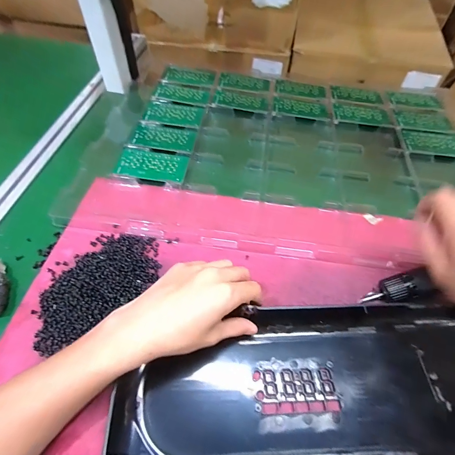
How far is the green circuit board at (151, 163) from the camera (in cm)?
46.9
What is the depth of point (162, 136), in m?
0.506
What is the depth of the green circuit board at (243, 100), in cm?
58.7
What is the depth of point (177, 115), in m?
0.550
